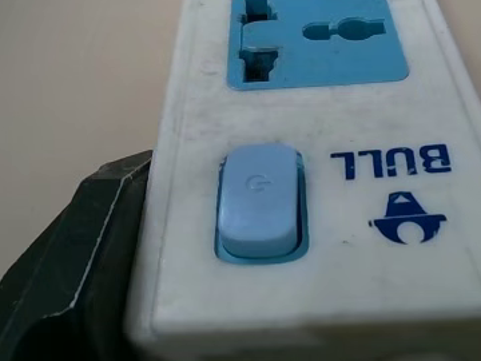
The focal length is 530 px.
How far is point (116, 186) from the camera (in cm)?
7.2
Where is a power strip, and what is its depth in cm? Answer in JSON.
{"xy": [341, 242], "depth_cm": 6.7}
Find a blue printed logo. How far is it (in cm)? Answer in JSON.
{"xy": [402, 206], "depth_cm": 6.9}
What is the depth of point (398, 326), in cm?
6.2
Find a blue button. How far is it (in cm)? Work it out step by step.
Position in the image: (257, 206)
Opposite edges: (219, 201), (298, 201)
Apparent size = 298 - 219 = 79 px
True size ≈ 1.0 cm
Distance from the camera = focal length * true size / apparent size = 530 * 1.0 / 79 = 6.7 cm
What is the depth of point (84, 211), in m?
0.068
